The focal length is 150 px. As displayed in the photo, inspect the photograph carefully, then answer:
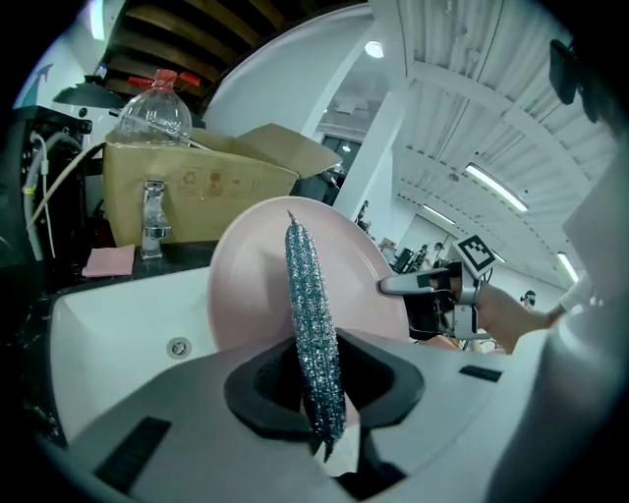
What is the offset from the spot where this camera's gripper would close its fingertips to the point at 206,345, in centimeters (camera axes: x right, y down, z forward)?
(-17.8, 8.7, 6.5)

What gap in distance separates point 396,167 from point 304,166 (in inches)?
144.02

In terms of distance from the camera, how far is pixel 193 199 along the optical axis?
11.27 inches

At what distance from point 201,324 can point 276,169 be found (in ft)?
1.462

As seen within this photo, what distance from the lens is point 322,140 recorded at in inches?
196.24

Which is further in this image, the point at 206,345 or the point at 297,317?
the point at 206,345

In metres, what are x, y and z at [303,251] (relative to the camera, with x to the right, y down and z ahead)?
(-0.009, -0.002, 0.093)

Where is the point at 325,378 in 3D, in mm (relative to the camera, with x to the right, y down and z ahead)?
(5, 69, 68)

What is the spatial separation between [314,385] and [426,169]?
3.927m

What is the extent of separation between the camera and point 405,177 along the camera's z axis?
3407mm

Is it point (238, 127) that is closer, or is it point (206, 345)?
point (206, 345)

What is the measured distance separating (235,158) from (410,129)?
2.891 meters

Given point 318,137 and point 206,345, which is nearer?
point 206,345

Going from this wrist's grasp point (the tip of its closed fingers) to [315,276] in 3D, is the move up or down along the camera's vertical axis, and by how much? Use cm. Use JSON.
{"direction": "up", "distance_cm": 4.0}

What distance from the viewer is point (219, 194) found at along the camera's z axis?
33.3 cm

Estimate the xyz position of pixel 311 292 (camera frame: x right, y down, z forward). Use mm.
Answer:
(-3, 22, 83)

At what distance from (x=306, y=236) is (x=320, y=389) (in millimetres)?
93

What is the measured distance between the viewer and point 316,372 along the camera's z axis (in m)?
0.069

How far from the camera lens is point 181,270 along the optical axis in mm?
256

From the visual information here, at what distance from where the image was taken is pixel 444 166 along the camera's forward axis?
6.703 ft

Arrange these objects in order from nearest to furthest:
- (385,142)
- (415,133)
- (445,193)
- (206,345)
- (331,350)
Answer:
(331,350), (206,345), (385,142), (415,133), (445,193)

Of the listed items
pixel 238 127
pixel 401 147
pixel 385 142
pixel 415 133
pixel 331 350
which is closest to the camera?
pixel 331 350

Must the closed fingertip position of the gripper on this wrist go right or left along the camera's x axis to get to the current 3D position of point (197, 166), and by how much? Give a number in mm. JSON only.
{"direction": "left", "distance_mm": 275}

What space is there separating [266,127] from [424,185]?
13.545 feet

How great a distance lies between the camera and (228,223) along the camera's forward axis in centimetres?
41.5

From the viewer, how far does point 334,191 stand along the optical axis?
1507mm

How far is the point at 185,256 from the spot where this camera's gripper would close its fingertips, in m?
0.380
